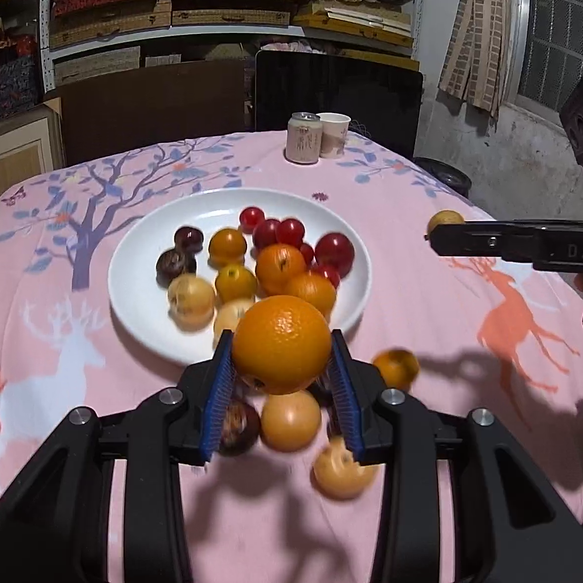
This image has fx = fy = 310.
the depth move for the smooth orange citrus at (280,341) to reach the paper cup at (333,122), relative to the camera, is farther
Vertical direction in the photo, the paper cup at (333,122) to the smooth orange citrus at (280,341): down.
